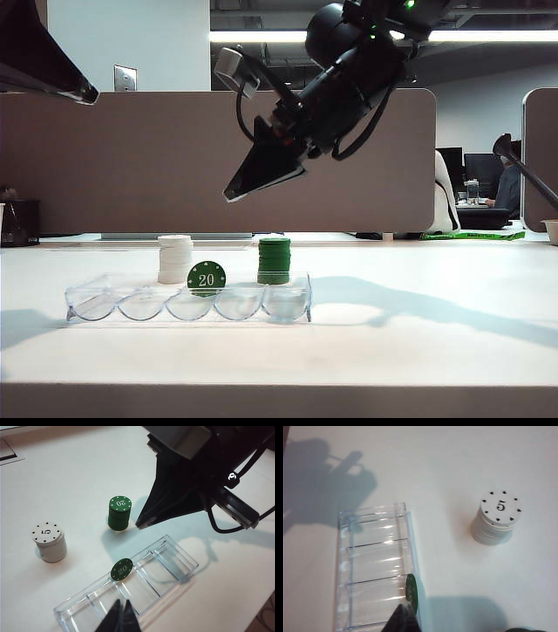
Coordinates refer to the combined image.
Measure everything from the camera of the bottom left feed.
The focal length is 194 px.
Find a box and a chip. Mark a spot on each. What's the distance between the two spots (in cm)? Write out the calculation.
Box: at (171, 559), depth ≈ 33.6 cm
Chip: at (121, 569), depth ≈ 28.5 cm
Offset across the image ≈ 8.3 cm
Depth offset = 33.6 - 28.5 = 5.1 cm
Total distance = √(offset across the image² + depth offset²) = √(8.3² + 5.1²) = 9.7 cm
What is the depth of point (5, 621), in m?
0.243
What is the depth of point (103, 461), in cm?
49.5
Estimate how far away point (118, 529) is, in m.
0.358
